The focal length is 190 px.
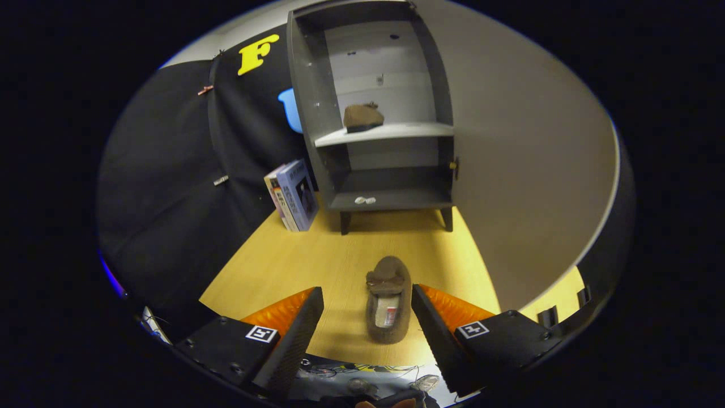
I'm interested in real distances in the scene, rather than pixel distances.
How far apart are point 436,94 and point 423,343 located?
0.76 metres

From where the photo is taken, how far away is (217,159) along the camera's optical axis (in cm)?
71.3

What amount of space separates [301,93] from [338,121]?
0.23 meters

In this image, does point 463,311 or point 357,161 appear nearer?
point 463,311

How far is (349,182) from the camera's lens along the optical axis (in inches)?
25.50

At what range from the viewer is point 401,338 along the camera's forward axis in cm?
26.9

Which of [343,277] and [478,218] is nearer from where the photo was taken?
[478,218]

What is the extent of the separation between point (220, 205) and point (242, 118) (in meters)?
0.53

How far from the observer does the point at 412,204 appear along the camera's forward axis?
18.27 inches

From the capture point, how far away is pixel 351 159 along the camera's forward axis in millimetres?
748

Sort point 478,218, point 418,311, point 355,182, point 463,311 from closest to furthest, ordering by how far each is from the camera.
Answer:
point 463,311 → point 418,311 → point 478,218 → point 355,182

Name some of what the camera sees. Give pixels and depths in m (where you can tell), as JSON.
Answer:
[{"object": "black cloth wall", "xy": [187, 187]}, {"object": "dark grey shoe cabinet", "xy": [393, 186], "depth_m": 0.575}, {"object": "brown fuzzy slipper", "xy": [388, 300], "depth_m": 0.346}]

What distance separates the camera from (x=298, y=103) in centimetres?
33.9

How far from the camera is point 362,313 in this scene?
1.118 feet

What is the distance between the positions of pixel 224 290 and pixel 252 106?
0.94m

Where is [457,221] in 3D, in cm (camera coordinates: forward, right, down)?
(54.8, 29.2, 3.9)

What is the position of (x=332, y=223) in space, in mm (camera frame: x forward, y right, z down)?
(643, -121, 49)

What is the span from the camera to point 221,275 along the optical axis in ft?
1.50
